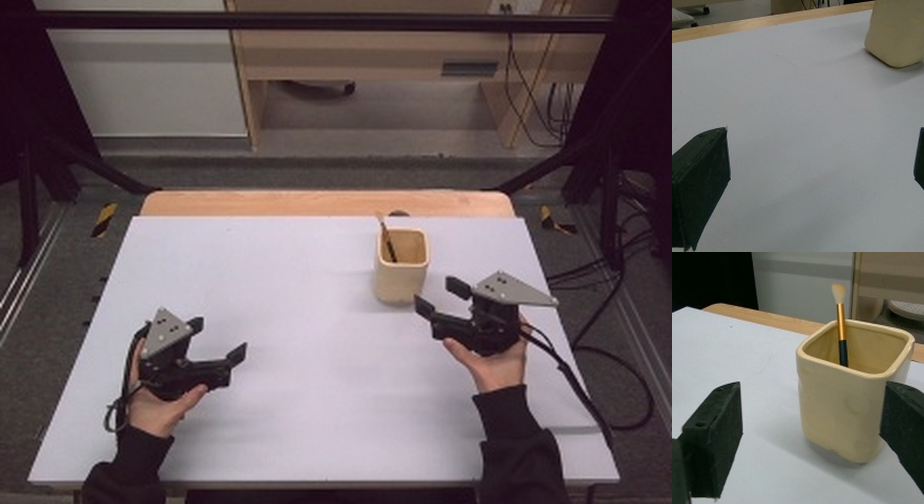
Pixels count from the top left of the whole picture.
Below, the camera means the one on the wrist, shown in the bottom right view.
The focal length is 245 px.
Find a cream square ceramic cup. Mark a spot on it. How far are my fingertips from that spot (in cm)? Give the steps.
Where the fingertips would meet: at (810, 397), depth: about 11.2 cm
Cream square ceramic cup: at (852, 409), depth: about 18.6 cm
Ahead = object depth - fingertip depth = 18.6 - 11.2 = 7.4 cm
Right of the fingertips: about 3.8 cm
Down from the fingertips: about 1.4 cm
Straight-line distance = sqrt(ahead^2 + right^2 + down^2) = sqrt(7.4^2 + 3.8^2 + 1.4^2) = 8.4 cm
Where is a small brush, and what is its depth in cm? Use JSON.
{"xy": [840, 322], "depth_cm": 23.6}
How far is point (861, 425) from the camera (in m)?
0.192
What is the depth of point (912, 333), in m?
1.614
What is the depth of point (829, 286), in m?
1.439
